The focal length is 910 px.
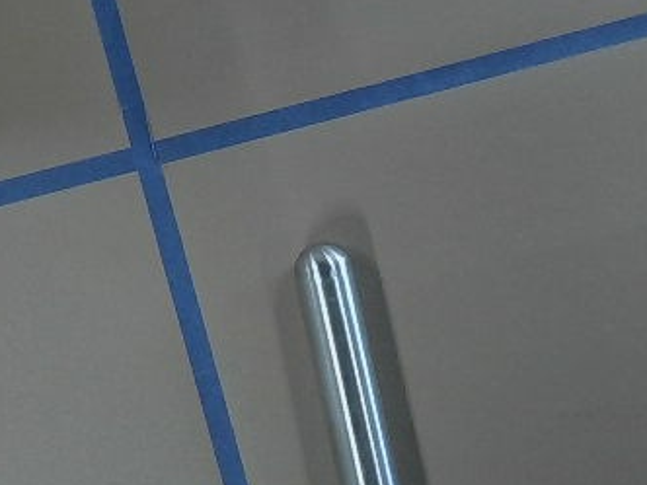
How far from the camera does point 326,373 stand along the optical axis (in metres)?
0.36

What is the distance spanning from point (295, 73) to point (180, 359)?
127 mm

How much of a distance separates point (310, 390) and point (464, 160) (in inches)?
4.52

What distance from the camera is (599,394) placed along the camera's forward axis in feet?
1.26

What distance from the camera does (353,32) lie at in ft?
1.21

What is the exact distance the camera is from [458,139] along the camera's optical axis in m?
0.38

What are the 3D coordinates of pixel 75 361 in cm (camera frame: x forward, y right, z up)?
(37.2, -10.1, -4.9)

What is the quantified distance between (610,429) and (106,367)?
0.21 metres

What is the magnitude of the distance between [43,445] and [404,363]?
152 millimetres

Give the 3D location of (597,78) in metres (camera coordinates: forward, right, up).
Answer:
(0.376, 0.114, 0.068)

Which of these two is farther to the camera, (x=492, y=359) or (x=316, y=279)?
(x=492, y=359)

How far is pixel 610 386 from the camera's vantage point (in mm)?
385

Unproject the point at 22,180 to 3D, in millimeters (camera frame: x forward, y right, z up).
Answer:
(366, -122, 25)

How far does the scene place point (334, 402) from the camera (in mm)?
360

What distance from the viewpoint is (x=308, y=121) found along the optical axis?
37.1cm

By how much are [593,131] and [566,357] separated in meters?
0.10

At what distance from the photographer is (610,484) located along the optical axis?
38.8cm

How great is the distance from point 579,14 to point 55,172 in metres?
0.23

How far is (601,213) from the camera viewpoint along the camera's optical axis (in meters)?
0.38
